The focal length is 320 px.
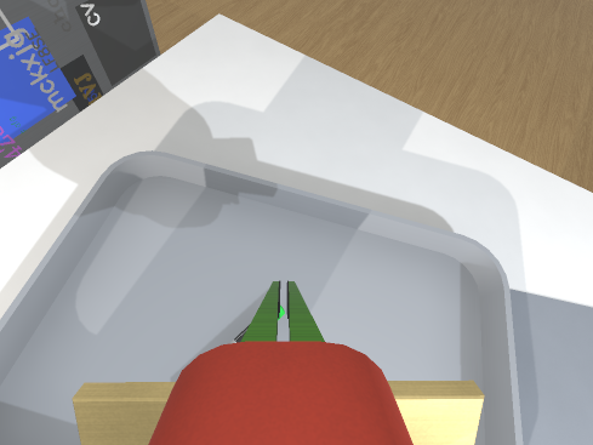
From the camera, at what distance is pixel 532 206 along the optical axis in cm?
28.4

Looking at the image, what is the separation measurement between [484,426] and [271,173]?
0.22 m

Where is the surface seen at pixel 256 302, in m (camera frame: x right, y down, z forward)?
(-0.027, 0.053, 0.215)

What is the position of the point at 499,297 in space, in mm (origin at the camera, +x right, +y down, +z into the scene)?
(133, 49, 215)

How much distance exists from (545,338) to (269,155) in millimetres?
246

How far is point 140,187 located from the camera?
243mm

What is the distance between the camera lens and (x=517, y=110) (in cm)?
177.2

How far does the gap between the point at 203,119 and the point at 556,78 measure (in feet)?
8.18

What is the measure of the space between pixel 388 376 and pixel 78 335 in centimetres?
19.0

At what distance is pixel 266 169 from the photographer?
26.9 centimetres

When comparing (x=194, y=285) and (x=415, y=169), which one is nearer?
(x=194, y=285)

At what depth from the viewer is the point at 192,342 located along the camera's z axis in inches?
7.84

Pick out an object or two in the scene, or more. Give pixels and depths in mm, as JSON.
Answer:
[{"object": "tray", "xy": [199, 286], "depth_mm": 215}]

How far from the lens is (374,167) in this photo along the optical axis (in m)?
0.28

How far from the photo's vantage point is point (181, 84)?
0.30 m

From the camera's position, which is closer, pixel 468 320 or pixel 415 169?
pixel 468 320

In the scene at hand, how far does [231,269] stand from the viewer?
0.730ft
